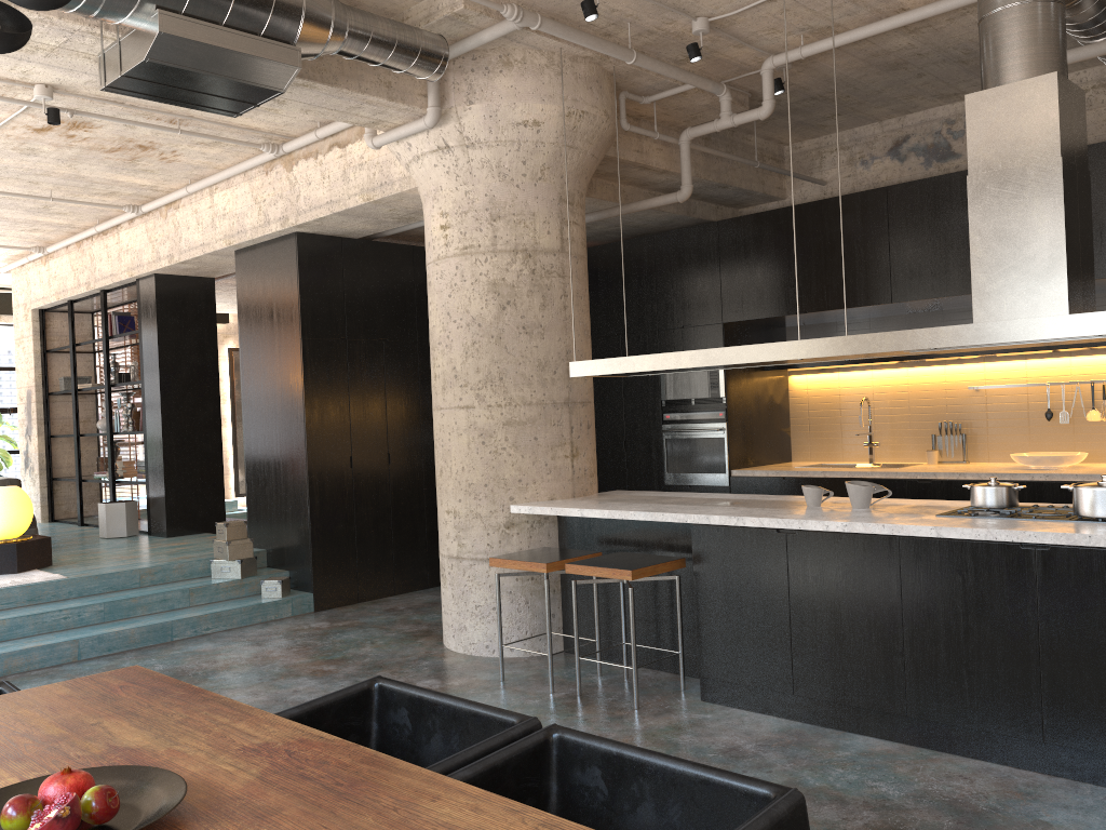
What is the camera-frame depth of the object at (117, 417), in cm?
1105.2
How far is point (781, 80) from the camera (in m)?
6.33
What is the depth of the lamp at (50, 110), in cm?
594.1
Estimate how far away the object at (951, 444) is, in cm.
755.1
